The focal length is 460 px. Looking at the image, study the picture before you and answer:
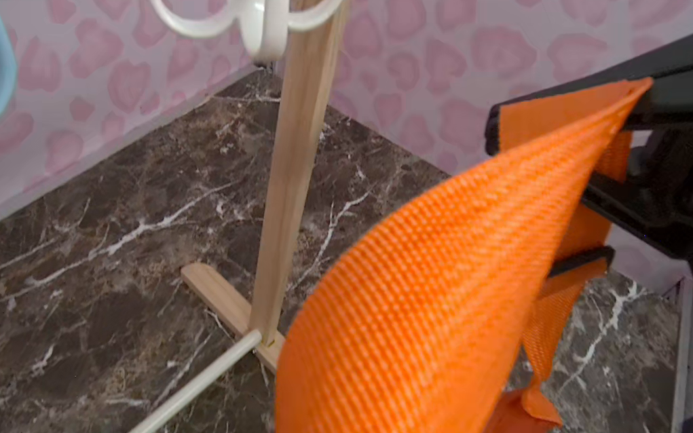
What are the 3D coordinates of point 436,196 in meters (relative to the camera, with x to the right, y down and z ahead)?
(0.015, -0.003, 0.083)

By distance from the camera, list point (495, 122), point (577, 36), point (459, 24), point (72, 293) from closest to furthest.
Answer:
point (495, 122)
point (72, 293)
point (577, 36)
point (459, 24)

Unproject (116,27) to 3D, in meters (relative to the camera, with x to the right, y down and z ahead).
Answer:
(-0.293, -0.225, 0.543)

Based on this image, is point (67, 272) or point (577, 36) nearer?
point (67, 272)

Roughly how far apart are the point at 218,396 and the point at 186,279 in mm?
126

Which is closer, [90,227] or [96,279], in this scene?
[96,279]

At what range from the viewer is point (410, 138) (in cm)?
81.2

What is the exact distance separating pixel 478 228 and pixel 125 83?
63.9cm

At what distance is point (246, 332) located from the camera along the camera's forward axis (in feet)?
1.507

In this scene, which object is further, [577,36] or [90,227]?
[577,36]

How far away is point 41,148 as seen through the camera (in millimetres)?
529

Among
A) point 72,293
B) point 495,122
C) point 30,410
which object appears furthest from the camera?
point 72,293

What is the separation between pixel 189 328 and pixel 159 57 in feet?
1.257

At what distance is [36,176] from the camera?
537mm

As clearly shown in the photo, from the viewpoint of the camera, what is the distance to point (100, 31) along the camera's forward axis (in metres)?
0.526

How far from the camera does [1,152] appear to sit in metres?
0.483

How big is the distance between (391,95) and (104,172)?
0.472 metres

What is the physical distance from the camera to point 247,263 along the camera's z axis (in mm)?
529

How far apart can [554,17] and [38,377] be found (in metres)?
0.703

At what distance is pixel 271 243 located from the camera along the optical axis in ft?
1.182

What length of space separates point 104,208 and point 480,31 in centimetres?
55.5

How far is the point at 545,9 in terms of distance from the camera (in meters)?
0.620

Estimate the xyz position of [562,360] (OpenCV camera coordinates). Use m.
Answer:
(0.240, 0.153, 0.556)
